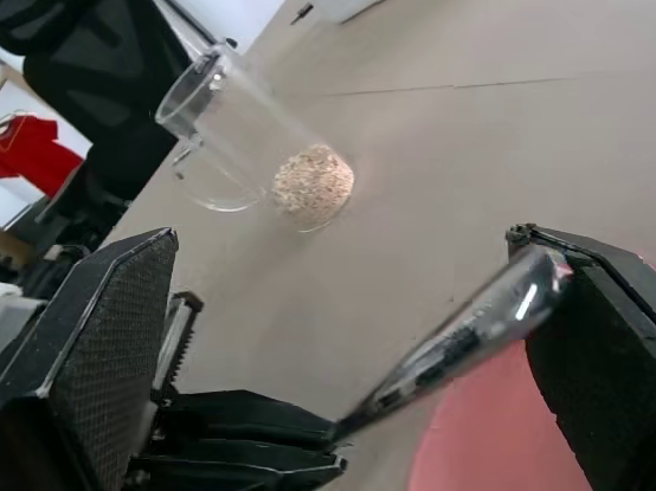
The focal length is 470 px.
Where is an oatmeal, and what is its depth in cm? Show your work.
Pixel: (312, 180)
Edges: (285, 213), (340, 158)
Size in the image = sqrt((340 - 285)^2 + (213 - 158)^2) = 78 px
Real size ≈ 5.1 cm
Distance = focal length * real size / size in the image = 470 * 5.1 / 78 = 30.7 cm
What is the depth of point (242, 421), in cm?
14.0
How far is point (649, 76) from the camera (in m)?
0.200
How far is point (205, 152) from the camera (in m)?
0.292
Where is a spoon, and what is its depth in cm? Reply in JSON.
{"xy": [469, 325], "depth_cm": 7.8}
